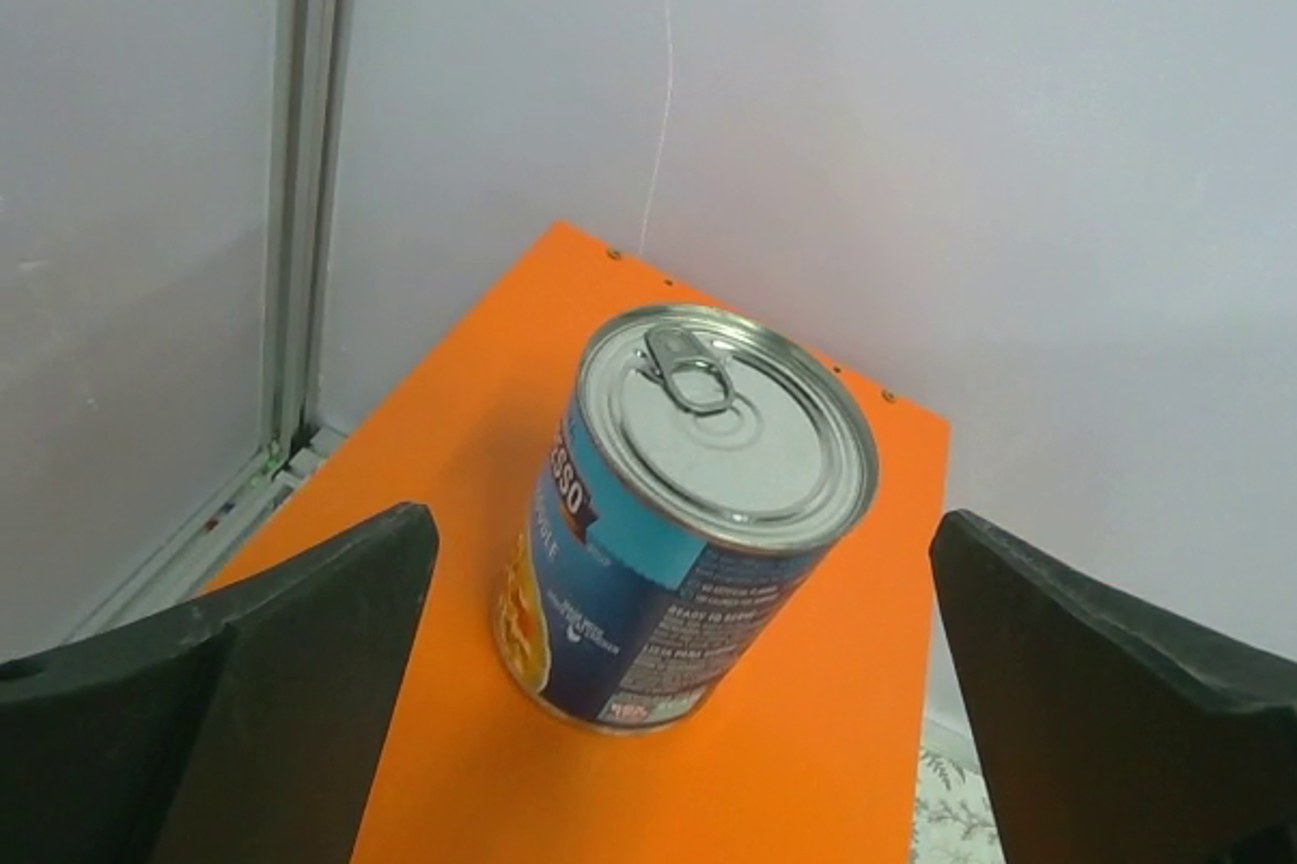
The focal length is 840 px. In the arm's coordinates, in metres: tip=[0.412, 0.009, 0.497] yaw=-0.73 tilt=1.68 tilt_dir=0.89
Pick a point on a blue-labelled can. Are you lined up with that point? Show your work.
Blue-labelled can: at (712, 464)
Spot straight below the gripper: (495, 818)
Offset right in the image: about 0.021 m
Offset up in the image: about 0.050 m
Image right, in the arm's axes = (cos(yaw), sin(yaw)) = (cos(-0.73), sin(-0.73)) = (0.745, -0.667)
Image up, in the arm's axes = (-sin(yaw), cos(yaw)) = (0.667, 0.745)
Move = offset right * image right + offset up * image up = 0.021 * (0.745, -0.667) + 0.050 * (0.667, 0.745) = (0.049, 0.023) m
Target = tip + move = (0.412, 0.009) + (0.049, 0.023) = (0.461, 0.032) m
Length of the move = sqrt(0.049^2 + 0.023^2) = 0.054 m
Lined up (within 0.02 m)? 0.054 >= 0.02, so no
